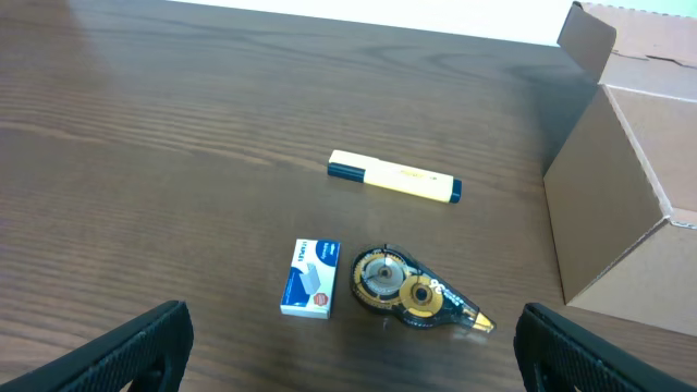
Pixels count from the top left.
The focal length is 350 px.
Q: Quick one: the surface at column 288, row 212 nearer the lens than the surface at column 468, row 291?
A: No
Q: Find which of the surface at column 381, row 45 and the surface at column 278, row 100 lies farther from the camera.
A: The surface at column 381, row 45
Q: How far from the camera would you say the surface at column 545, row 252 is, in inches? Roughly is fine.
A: 11 inches
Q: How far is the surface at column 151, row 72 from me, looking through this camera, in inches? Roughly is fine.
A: 16 inches
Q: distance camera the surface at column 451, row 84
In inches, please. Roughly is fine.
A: 17 inches
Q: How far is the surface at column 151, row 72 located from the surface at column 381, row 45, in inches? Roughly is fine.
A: 12 inches
